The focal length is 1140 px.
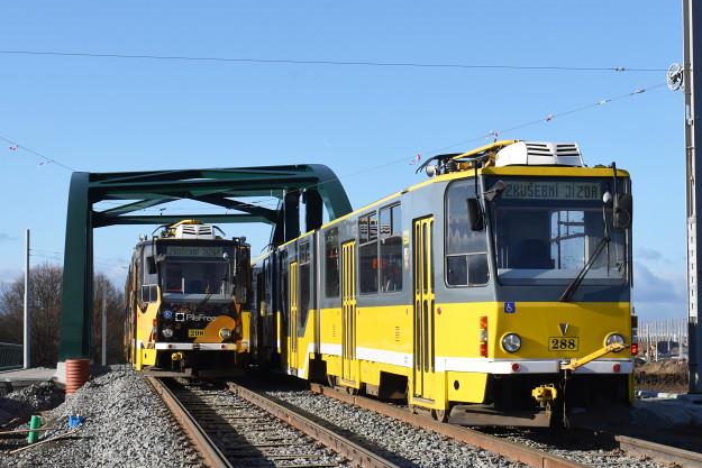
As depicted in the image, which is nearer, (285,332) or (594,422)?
(594,422)

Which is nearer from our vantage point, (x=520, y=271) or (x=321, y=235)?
(x=520, y=271)

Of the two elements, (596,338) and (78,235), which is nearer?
(596,338)

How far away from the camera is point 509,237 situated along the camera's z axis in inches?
480

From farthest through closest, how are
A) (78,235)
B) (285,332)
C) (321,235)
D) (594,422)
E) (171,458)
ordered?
(78,235), (285,332), (321,235), (594,422), (171,458)

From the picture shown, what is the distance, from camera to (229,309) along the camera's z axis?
2412 centimetres

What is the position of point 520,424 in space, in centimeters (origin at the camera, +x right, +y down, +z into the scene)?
(182, 205, 1217)

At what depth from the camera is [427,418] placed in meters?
14.2

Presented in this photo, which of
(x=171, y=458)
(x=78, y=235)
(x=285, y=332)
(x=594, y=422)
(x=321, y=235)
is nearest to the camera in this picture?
(x=171, y=458)

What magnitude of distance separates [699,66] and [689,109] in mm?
635

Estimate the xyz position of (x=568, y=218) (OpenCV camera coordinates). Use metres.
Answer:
(2.36, -0.17, 12.31)

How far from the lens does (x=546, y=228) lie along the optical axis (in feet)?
40.3

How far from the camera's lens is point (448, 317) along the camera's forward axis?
12737mm

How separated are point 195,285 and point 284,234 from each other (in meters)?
21.2

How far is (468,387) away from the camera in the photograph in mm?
12285

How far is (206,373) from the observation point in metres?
24.1

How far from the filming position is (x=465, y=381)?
40.5ft

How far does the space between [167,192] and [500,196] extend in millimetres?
31053

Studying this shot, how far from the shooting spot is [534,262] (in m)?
12.2

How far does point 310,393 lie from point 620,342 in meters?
10.8

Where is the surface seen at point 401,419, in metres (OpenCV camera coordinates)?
(0.68, 2.48, 15.22)

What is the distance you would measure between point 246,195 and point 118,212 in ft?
23.6

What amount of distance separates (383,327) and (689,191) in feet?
15.3
